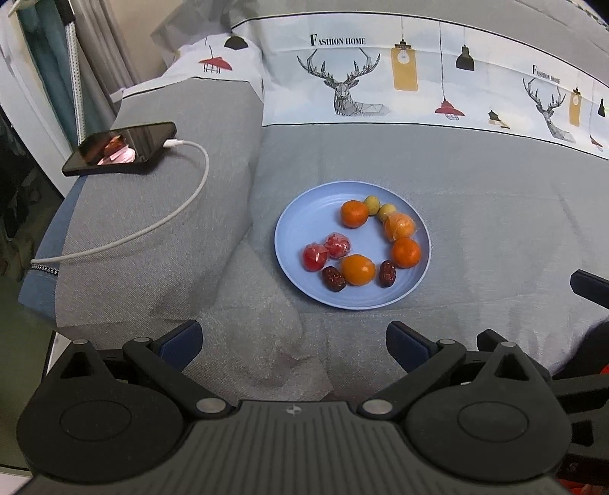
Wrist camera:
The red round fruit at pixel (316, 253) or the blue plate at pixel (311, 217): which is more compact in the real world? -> the red round fruit
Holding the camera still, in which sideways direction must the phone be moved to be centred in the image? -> right
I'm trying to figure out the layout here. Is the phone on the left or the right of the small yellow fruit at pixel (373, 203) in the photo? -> left
